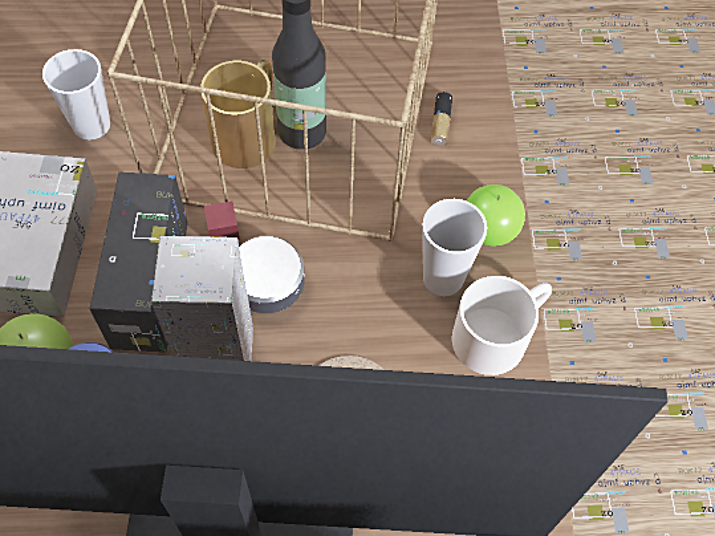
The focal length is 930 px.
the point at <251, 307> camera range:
1022 mm
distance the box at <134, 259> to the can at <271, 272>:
150 mm
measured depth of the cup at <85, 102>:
1074 mm
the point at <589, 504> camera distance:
1794 mm
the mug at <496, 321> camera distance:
1032 mm
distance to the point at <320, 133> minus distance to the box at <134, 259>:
182 mm
